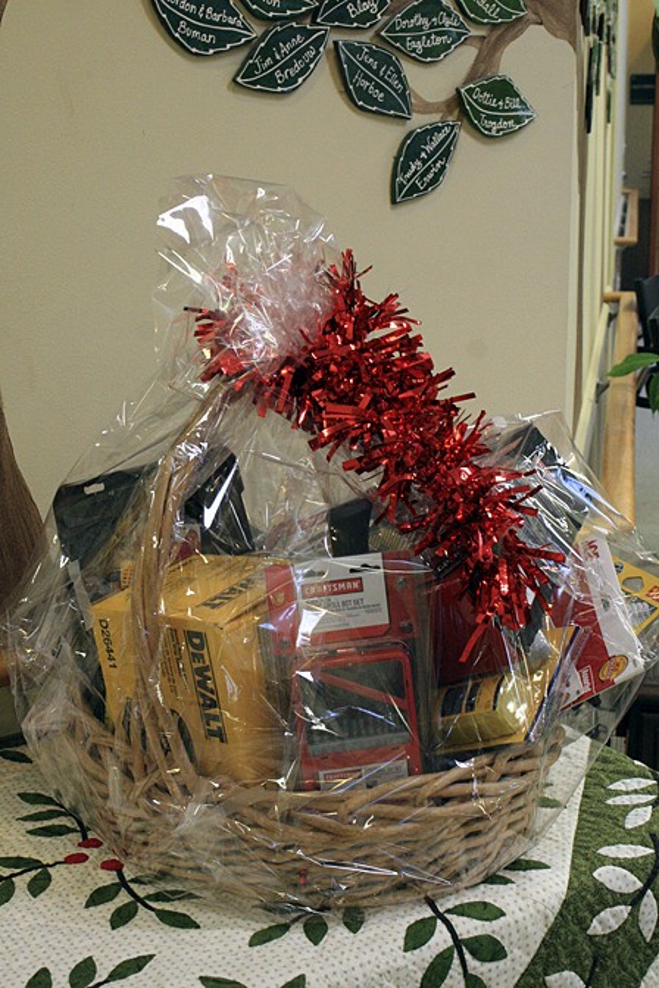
Give me the width of the yellow dewalt box at <202, 665>, please. In meters, please. About 0.13m.
What's the red tinsel garland at <399, 438>'s width in meters? About 0.11m.
The paper leaf cutout at <283, 58> width in meters? About 0.07m.
Please tell me how long the paper leaf cutout at <283, 58> is. In meters, please. About 0.11m.
